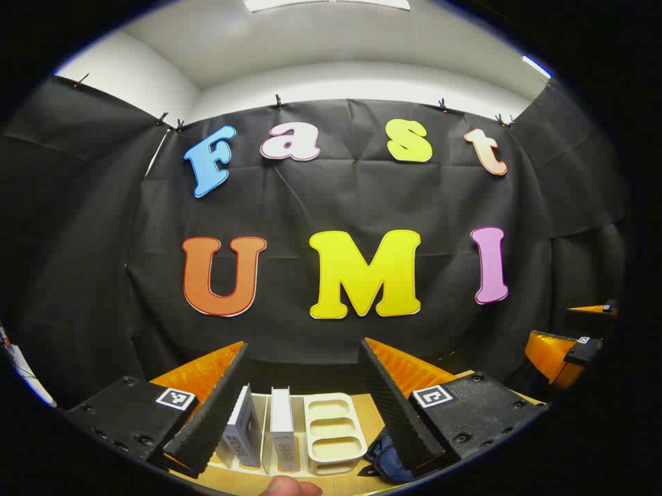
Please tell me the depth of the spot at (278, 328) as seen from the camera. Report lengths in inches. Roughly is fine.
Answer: 23in
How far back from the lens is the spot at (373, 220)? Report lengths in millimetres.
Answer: 638mm
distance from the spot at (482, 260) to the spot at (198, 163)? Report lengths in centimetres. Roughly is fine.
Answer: 111cm
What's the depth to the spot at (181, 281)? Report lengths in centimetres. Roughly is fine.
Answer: 61cm
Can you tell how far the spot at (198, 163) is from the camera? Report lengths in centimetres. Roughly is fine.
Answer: 70cm
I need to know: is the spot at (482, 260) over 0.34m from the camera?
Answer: yes
